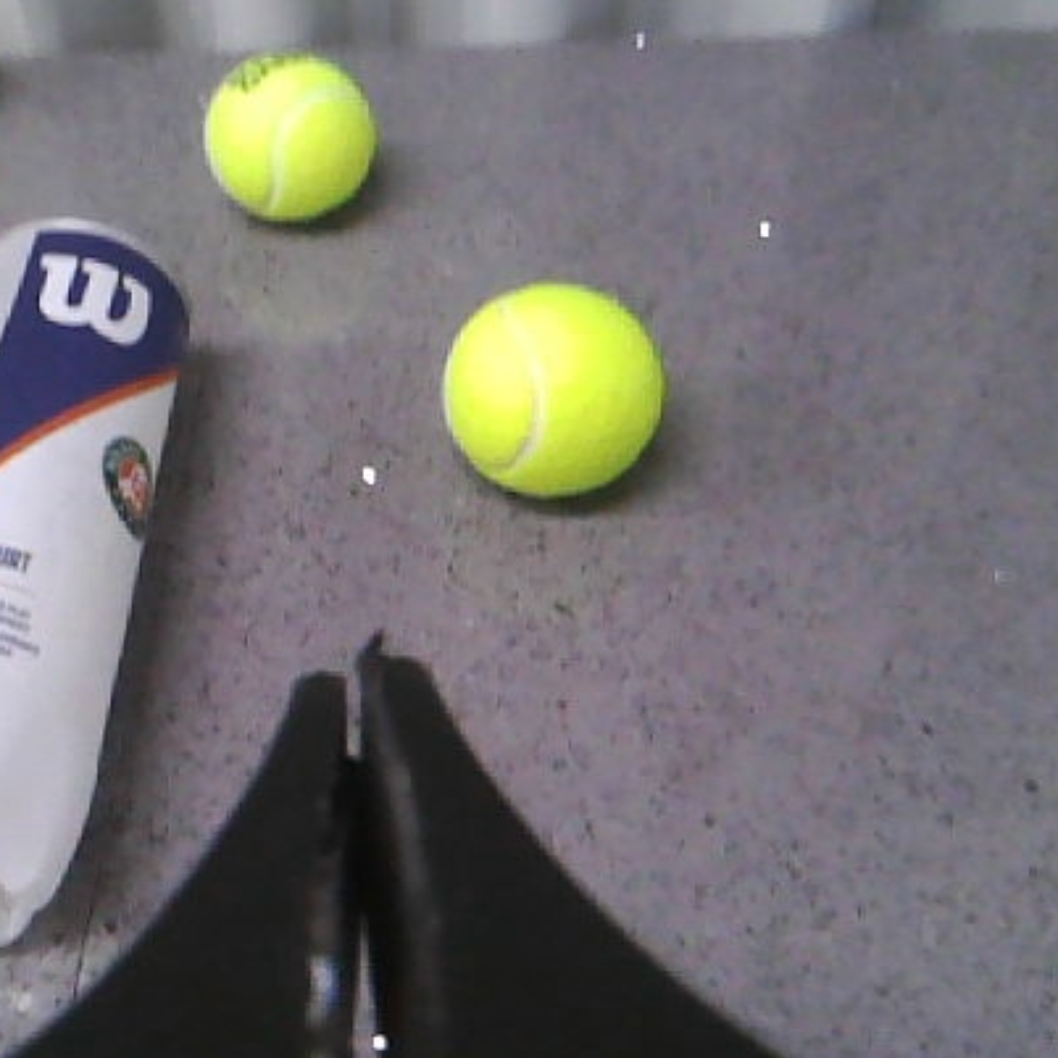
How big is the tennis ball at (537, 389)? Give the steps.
Physical size ≈ 6.6 cm
Opposite edges: (443, 389), (664, 389)
Apparent size = 664 − 443 = 221 px
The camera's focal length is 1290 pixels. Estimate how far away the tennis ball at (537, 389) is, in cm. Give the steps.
Depth = focal length × physical size / apparent size = 1290 × 6.6 / 221 = 38.5 cm
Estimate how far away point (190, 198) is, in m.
0.55
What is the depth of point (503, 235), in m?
0.52
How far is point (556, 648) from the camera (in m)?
0.37
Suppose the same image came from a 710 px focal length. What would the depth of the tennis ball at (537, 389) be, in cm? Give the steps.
Depth = focal length × physical size / apparent size = 710 × 6.6 / 221 = 21.2 cm
